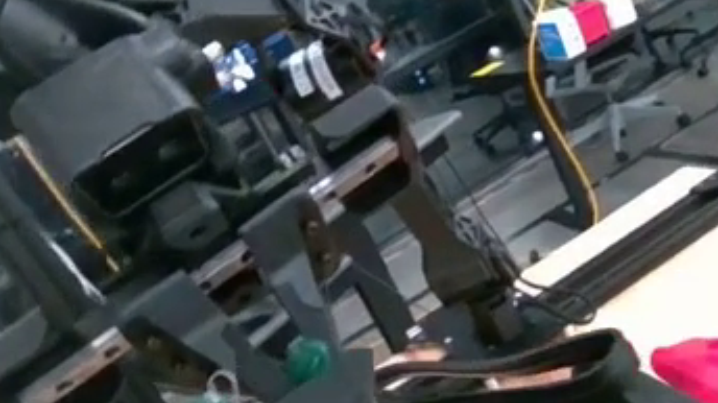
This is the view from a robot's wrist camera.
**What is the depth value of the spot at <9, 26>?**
260 mm.

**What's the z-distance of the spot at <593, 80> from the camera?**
3654 mm.

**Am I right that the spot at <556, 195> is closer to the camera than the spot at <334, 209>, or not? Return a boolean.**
False

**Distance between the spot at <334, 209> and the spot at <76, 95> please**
109 mm.

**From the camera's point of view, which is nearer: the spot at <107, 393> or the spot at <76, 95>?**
The spot at <76, 95>.

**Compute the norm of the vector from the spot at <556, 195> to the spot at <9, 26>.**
3430 mm.

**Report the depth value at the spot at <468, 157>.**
4258 mm.

